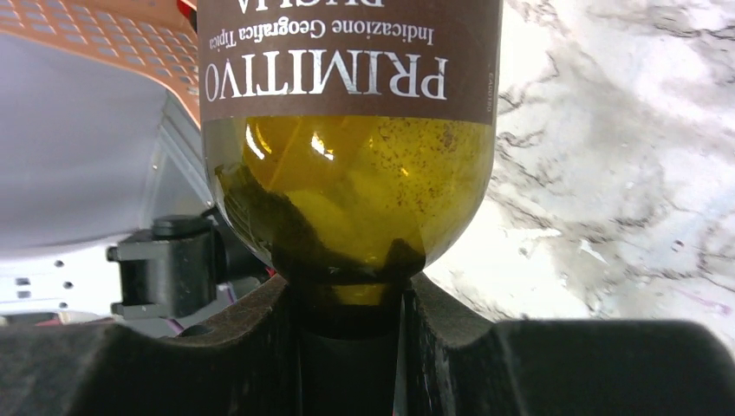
What is the true 3D distance from the spot at (668, 189) to the spot at (111, 128) (inches)?
About 24.7 inches

How far does the camera sit from the spot at (708, 37) (inches)?
About 7.4 inches

From the camera, how far is the spot at (34, 158) (inches)?
About 19.2 inches

Straight-line distance, the spot at (366, 22) to the spot at (34, 158) (inches)?
About 23.7 inches

How far into the scene is the spot at (400, 79), counting from the camera (inches)?
About 3.2 inches

what depth is the spot at (111, 128) at
(Unit: inches)
About 20.7 inches

I need to know which is nearer the camera, the spot at (366, 22) or the spot at (668, 189).
The spot at (366, 22)

